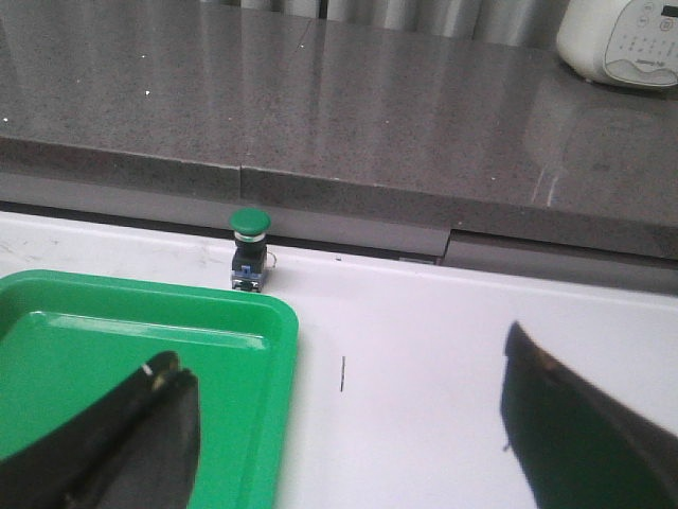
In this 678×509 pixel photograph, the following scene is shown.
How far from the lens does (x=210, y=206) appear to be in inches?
22.11

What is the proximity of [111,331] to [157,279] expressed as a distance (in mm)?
76

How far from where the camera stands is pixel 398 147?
0.599m

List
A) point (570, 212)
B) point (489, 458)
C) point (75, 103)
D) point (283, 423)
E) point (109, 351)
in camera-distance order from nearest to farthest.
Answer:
point (283, 423)
point (489, 458)
point (109, 351)
point (570, 212)
point (75, 103)

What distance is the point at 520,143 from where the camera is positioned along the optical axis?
2.124 ft

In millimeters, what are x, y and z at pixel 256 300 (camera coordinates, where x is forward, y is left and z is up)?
(460, 69, -52)

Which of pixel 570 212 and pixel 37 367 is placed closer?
pixel 37 367

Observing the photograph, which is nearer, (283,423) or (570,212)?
(283,423)

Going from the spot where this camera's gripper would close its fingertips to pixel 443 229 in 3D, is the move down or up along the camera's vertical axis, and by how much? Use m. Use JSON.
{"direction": "up", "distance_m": 0.045}

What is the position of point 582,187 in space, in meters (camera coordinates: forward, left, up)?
(0.572, -0.268, 0.060)

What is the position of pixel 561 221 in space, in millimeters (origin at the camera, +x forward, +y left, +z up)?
(530, -229, 21)

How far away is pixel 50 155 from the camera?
52.7cm

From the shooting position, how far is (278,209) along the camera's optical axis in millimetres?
556

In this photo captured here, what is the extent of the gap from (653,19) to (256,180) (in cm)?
65.7

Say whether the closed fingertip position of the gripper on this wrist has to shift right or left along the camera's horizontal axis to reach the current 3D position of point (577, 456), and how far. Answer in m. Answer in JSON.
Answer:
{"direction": "right", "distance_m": 0.035}

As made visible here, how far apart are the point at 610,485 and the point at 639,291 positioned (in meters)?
0.598

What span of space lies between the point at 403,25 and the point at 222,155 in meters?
0.682

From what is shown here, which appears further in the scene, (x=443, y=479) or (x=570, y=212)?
(x=570, y=212)

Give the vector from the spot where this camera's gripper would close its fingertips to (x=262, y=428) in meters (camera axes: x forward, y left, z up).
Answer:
(0.251, 0.054, -0.099)

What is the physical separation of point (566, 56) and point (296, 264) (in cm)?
65.3

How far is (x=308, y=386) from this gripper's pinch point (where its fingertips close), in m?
0.328

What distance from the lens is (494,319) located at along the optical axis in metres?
0.521

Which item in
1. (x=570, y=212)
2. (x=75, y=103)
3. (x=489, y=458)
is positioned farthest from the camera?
(x=75, y=103)

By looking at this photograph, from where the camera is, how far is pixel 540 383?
0.095 meters

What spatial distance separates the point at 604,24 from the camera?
0.800 m

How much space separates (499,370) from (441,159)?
9.52 inches

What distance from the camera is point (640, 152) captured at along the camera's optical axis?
2.190ft
